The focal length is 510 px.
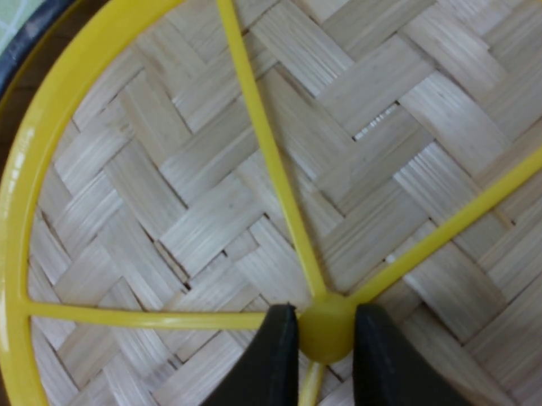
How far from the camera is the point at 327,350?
0.116m

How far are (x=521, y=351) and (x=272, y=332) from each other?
0.061 metres

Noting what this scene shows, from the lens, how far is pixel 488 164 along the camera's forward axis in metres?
0.118

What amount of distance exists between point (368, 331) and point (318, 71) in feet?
0.238

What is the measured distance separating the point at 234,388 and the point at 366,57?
0.298ft

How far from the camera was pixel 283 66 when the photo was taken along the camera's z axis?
14.2 cm

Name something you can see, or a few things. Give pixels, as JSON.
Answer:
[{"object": "lid", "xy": [376, 129]}]

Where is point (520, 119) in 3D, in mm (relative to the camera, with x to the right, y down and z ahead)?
(59, -20, 119)

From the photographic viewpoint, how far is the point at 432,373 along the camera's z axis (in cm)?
8.3

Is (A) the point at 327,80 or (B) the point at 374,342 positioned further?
(A) the point at 327,80

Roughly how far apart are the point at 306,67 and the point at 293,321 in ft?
0.229

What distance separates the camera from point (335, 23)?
0.451 ft

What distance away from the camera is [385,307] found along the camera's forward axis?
0.410 feet

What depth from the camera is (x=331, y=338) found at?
116 millimetres

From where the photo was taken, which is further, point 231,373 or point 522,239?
point 522,239

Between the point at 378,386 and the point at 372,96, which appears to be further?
the point at 372,96

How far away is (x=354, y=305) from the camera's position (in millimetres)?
123

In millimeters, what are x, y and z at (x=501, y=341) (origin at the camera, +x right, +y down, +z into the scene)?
(54, 33, 117)
